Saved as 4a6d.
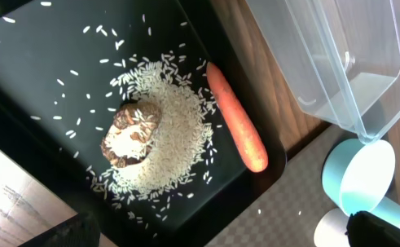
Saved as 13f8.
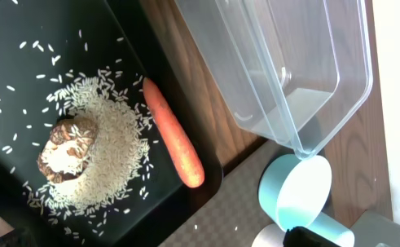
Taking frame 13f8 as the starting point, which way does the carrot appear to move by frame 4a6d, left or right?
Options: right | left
right

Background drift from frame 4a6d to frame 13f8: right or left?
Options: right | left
left

